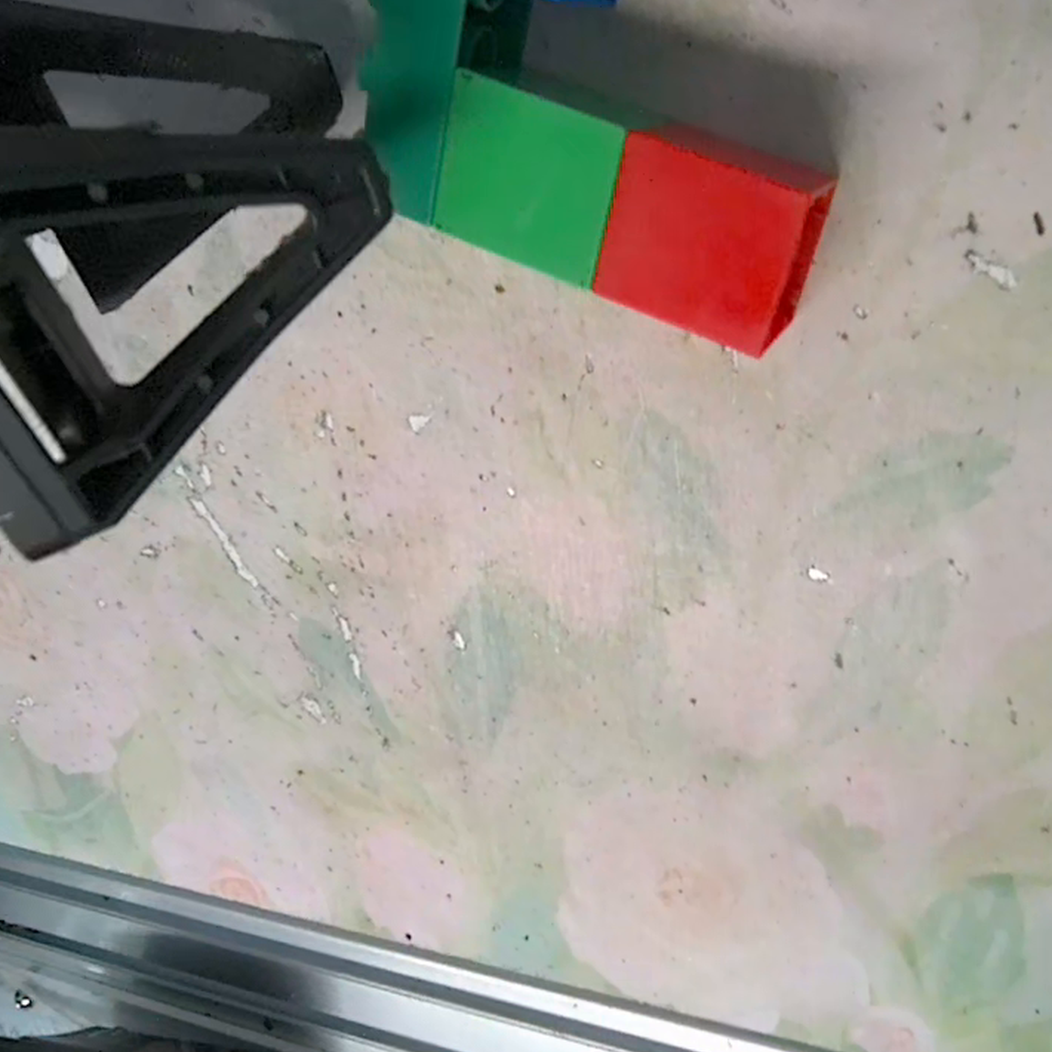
- the green square brick near (528,151) est. width: 4 cm.
- the red square brick near (714,206) est. width: 4 cm.
- estimated depth of the red square brick near (714,206): 20 cm.
- range to the green square brick near (528,151): 21 cm.
